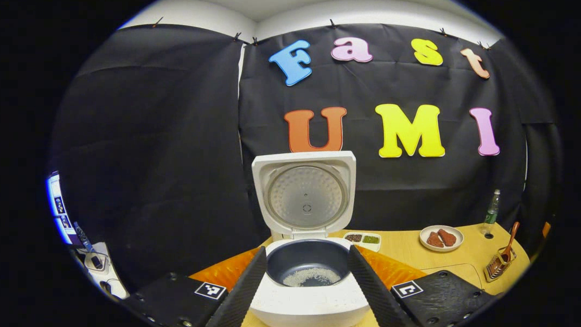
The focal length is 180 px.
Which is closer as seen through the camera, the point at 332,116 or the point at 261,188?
the point at 261,188

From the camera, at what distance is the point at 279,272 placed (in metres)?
0.320

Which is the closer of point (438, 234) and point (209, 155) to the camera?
point (438, 234)

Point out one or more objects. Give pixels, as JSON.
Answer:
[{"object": "white rice cooker", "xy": [308, 309]}, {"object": "dark pot", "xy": [308, 271]}]

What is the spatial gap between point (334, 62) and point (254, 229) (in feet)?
3.805

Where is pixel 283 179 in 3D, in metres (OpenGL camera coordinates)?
(-0.015, -0.041, -0.389)

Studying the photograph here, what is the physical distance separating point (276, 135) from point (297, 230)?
59.4 centimetres

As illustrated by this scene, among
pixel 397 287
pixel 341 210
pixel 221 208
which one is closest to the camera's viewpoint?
pixel 397 287

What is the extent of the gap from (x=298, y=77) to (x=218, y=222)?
0.947 m

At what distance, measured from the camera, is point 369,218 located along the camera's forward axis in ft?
2.386

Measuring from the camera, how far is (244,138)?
0.933m

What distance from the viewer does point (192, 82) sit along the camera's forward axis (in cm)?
68.6

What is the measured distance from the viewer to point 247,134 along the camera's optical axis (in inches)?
36.57

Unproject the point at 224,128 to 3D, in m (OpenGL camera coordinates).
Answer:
(-0.346, 0.207, -0.847)

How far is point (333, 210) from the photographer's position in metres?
0.401

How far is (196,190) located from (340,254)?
681 mm

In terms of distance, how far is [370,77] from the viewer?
71.1 cm

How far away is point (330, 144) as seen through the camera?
2.617 ft
